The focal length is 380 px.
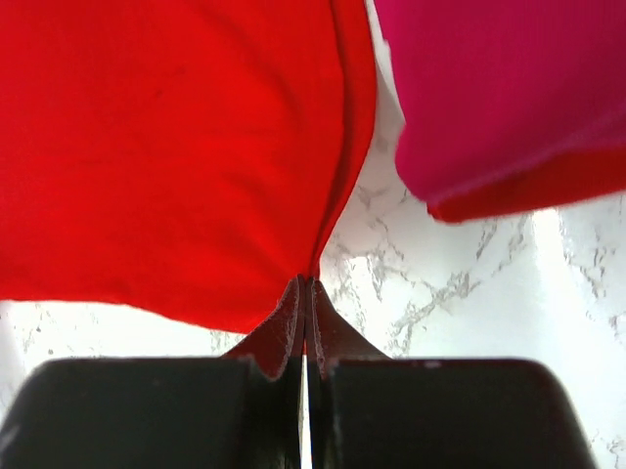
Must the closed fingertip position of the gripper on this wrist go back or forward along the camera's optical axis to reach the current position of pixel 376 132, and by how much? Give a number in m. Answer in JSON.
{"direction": "forward", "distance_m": 0.049}

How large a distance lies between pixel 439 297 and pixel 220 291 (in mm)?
143

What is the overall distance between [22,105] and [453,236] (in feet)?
1.141

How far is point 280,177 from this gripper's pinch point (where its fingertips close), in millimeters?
96

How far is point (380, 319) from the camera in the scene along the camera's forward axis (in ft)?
0.721

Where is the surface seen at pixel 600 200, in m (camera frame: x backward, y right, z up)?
(-0.164, 0.125, 0.015)

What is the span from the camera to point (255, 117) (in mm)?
225

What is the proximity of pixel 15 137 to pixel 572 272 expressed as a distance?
0.410 metres

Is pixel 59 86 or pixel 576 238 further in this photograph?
pixel 59 86

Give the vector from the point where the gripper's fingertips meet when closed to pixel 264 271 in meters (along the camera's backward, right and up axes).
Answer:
(-0.092, -0.027, -0.002)

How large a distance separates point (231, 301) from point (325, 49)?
0.545 ft

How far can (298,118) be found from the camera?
214 millimetres

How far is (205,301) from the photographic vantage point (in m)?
0.269

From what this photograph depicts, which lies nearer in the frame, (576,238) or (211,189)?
(576,238)

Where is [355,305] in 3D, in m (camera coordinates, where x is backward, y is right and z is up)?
(-0.224, 0.026, -0.041)

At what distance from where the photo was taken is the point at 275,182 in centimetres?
22.8

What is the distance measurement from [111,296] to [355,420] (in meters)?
0.327

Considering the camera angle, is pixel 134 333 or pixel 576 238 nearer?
pixel 576 238

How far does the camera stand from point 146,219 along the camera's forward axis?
0.277 meters

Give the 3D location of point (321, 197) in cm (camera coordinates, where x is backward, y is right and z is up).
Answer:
(-21.5, 0.6, 2.1)

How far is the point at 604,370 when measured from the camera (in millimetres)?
177

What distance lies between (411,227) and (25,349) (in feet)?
1.402

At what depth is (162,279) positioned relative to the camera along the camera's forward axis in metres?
0.282

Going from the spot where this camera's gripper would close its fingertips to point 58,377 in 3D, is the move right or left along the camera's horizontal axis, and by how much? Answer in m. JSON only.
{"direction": "left", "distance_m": 0.020}

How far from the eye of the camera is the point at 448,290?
0.655 feet

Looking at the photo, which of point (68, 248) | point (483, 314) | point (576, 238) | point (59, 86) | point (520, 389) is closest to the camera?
point (520, 389)

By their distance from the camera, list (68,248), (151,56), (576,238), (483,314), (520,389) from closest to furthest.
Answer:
(520,389) → (576,238) → (483,314) → (151,56) → (68,248)
